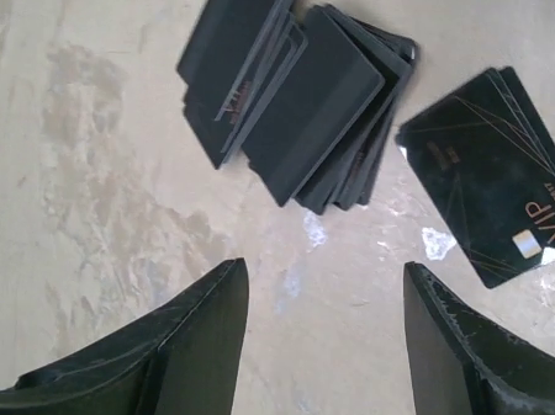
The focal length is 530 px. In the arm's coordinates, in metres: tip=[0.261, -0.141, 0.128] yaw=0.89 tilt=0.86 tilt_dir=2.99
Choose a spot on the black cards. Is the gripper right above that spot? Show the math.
Black cards: at (302, 107)
Spot straight below the gripper: (456, 212)
Offset right in the image: about -0.072 m
Offset up in the image: about 0.048 m
Image right, in the arm's axes = (cos(yaw), sin(yaw)) = (cos(0.89), sin(0.89)) = (0.629, 0.777)
Image up, in the arm's axes = (-sin(yaw), cos(yaw)) = (-0.777, 0.629)
Move = offset right * image right + offset up * image up = -0.072 * (0.629, 0.777) + 0.048 * (-0.777, 0.629) = (-0.083, -0.026) m
Target = tip + move = (0.261, -0.141) + (-0.083, -0.026) = (0.178, -0.167) m
Distance to move = sqrt((-0.083)^2 + (-0.026)^2) = 0.087 m
Lined up (within 0.02 m)? 0.087 >= 0.02, so no
